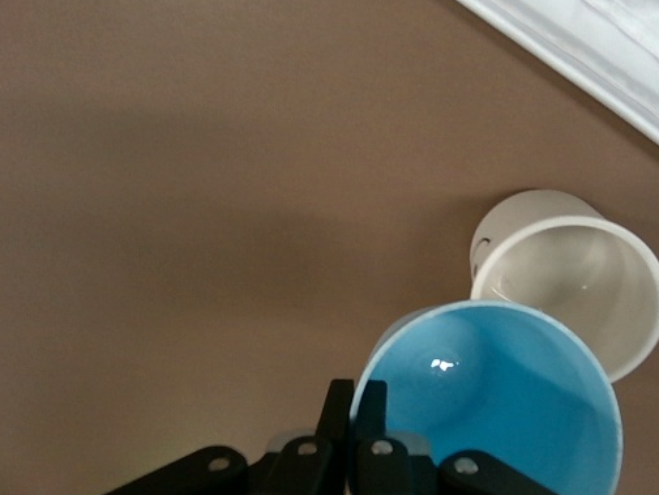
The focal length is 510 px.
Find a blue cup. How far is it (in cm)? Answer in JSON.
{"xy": [493, 378], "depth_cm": 20.8}
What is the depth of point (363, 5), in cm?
29.7
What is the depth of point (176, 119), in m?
0.33
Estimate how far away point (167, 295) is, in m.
0.37
